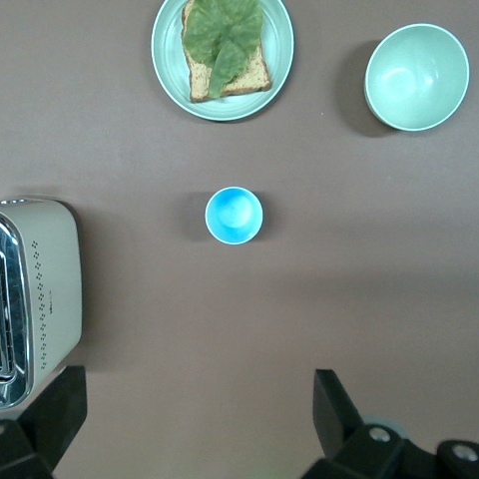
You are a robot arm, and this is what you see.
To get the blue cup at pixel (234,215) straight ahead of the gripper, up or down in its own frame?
up
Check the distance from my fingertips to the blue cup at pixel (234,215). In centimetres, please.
44.0 cm
